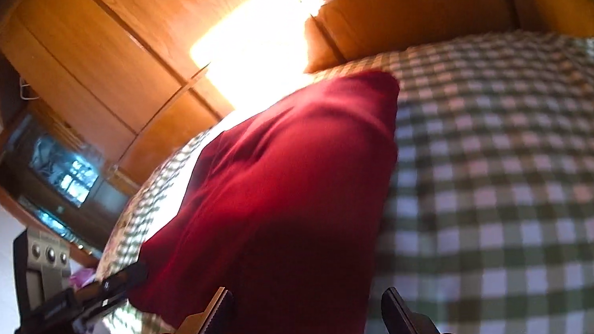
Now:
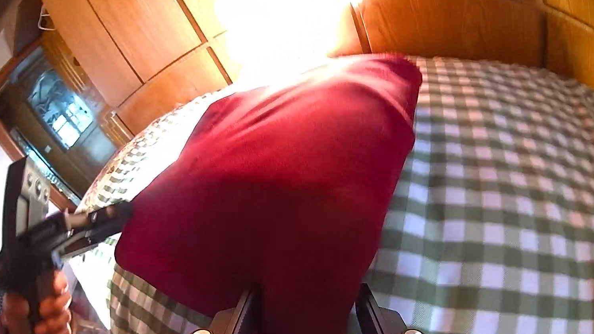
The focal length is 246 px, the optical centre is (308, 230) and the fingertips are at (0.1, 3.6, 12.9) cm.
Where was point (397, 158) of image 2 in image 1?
[382, 176]
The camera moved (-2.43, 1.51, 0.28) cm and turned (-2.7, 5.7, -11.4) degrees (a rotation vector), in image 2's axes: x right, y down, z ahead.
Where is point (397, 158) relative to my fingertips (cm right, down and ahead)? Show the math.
Match in image 1: (382, 176)
Lens distortion: too large to triangulate
Depth: about 14.4 cm
Right of the camera: about 5.7 cm
Down from the camera: about -4.6 cm
Offset = (right, down, depth) - fingertips = (5.7, -4.6, 14.4) - (0.1, 3.6, 12.9) = (5.6, -8.2, 1.5) cm
Between the fingers? no
